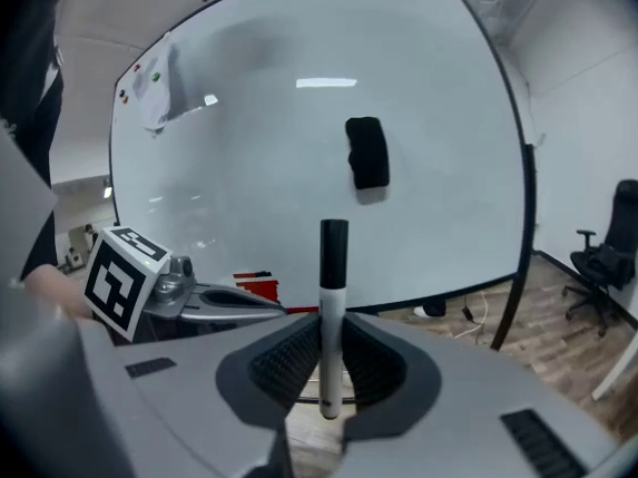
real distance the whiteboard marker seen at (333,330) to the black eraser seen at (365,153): 24.0 centimeters
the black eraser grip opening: 6.1 centimeters
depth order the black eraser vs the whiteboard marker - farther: the black eraser
